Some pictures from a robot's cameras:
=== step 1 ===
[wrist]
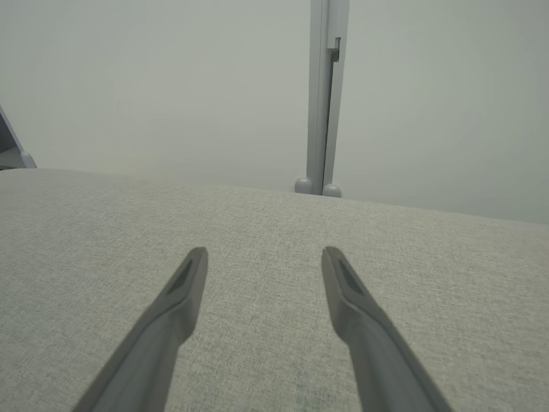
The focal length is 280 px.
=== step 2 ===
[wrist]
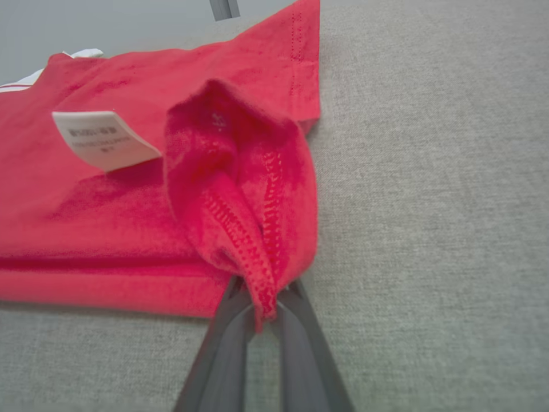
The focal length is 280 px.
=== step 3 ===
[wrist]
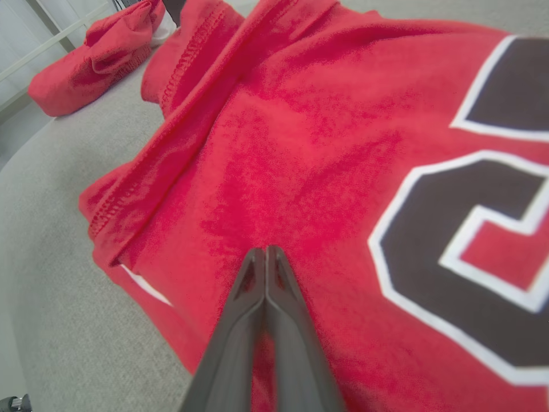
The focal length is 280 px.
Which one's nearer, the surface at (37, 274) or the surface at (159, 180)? The surface at (159, 180).
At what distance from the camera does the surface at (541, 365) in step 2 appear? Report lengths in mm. About 83 mm.
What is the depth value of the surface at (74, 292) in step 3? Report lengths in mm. About 169 mm.
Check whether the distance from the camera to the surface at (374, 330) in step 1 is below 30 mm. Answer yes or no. No.
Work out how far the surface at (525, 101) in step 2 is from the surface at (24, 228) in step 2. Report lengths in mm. About 267 mm.
